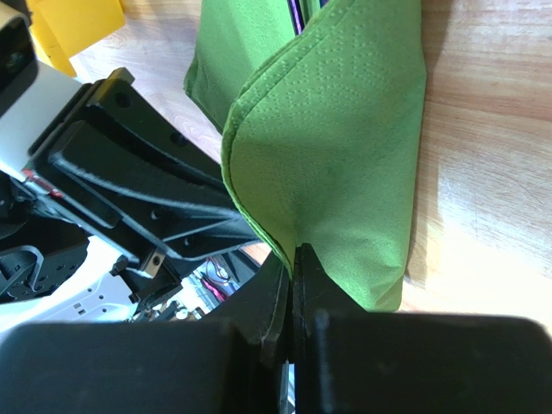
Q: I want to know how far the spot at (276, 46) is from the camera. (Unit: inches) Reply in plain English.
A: About 6.0 in from the camera.
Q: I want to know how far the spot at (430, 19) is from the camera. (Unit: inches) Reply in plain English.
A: About 3.7 in from the camera.
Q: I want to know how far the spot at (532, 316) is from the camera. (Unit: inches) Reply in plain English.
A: About 5.1 in from the camera.
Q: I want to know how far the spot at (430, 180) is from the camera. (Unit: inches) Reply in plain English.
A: About 5.1 in from the camera.
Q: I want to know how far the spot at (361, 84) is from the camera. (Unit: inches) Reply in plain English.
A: About 3.9 in from the camera.
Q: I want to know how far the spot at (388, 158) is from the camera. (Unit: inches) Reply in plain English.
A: About 4.7 in from the camera.
